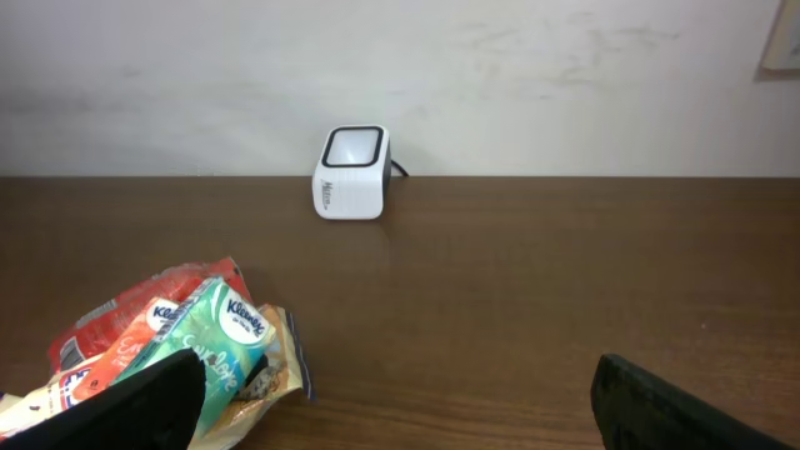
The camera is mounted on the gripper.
**Question:** Answer false or true: the teal pack at (215,325) is to the right of the glossy red plastic snack packet at (90,336).
**Answer:** true

**Question:** If I nudge the teal pack at (215,325) closer to the glossy red plastic snack packet at (90,336), which way does it travel in the photo, left or right?
**Answer:** left

**Question:** To open up the sideways distance to the orange pack at (143,329), should the arm shift left or right as seen by the wrist camera?
**Answer:** right

